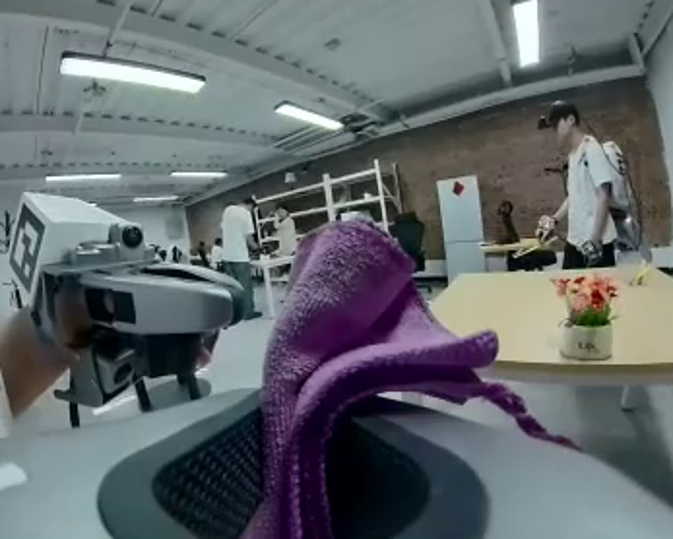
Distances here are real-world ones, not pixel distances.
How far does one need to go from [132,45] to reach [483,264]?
4.746 meters

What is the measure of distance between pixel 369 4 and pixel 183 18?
1590 mm

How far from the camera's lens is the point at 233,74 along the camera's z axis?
2.625m

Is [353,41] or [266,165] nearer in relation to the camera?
[353,41]

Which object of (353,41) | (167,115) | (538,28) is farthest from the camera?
(167,115)

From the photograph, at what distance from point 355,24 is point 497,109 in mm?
2748

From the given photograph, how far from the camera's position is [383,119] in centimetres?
442.6

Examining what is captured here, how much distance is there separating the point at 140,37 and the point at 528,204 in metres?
4.973

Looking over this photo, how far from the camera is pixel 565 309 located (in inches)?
37.68

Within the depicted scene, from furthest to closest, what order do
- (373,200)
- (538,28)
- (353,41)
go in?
(373,200) → (353,41) → (538,28)

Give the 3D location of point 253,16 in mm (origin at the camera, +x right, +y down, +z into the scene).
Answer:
(-649, -2128, 1887)

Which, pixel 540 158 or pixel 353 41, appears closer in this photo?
pixel 353 41

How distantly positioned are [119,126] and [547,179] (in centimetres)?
603.0

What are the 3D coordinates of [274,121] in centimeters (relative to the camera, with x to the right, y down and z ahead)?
(-99.9, -247.3, 443.3)

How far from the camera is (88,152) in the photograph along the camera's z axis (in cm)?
363.2

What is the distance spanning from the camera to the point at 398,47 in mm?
2745

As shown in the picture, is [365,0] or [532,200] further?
[532,200]

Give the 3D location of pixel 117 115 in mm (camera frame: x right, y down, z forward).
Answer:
(-2823, -1996, 2876)

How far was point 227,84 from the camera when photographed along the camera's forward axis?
2.937 m

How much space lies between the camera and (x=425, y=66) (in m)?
3.251

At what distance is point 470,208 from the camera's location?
151.93 inches

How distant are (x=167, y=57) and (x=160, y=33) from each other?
20.54 inches

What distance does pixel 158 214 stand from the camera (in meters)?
5.909
